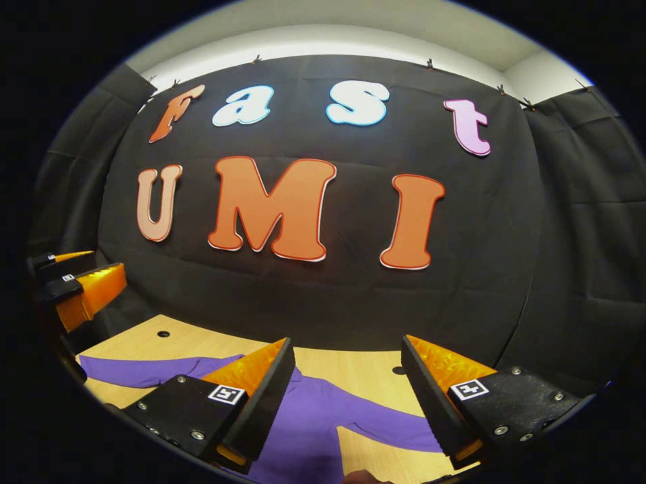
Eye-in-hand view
From where the picture was taken, the table at (346, 366) is about 23 inches away.
The surface at (303, 134) sits 22 inches from the camera.
The distance from the camera to the surface at (496, 338) is 24 inches.
The camera depth at the surface at (174, 309) is 27 inches.
